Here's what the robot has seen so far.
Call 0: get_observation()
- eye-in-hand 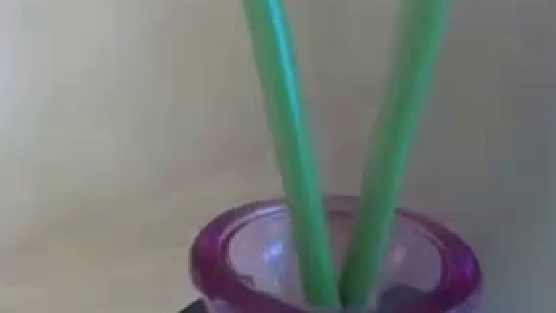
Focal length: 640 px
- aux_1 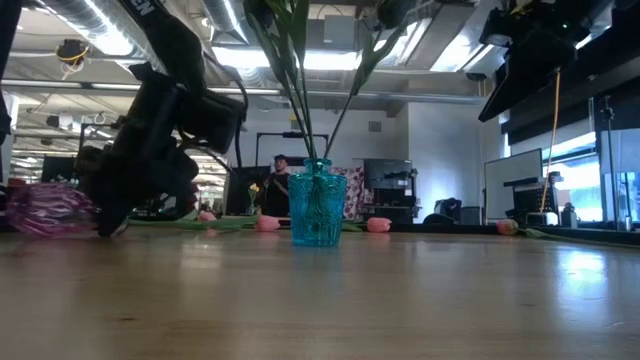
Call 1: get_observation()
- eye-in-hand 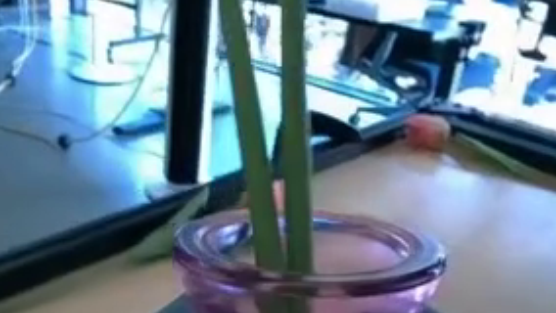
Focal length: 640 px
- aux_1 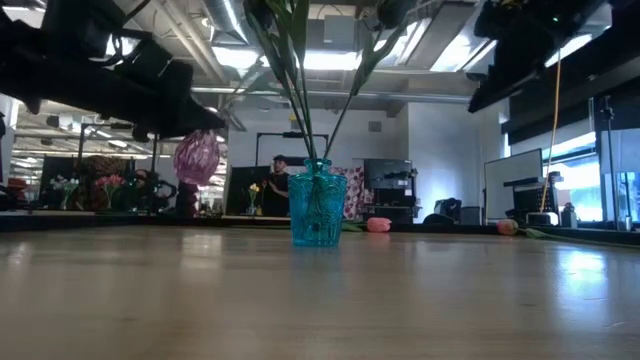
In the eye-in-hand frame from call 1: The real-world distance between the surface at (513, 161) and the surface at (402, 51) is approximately 1782 millimetres.
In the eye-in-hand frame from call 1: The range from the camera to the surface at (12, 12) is 4504 millimetres.
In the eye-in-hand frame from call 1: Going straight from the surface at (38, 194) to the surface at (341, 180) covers 1985 millimetres.
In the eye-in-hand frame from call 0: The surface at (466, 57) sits 93 millimetres from the camera.
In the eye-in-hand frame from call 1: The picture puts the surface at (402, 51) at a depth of 2426 millimetres.
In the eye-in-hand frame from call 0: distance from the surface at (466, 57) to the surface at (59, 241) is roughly 87 millimetres
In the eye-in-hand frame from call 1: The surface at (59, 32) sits 4255 millimetres from the camera.
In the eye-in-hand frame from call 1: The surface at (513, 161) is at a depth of 699 millimetres.
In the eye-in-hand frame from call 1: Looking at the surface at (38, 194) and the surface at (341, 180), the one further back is the surface at (38, 194).
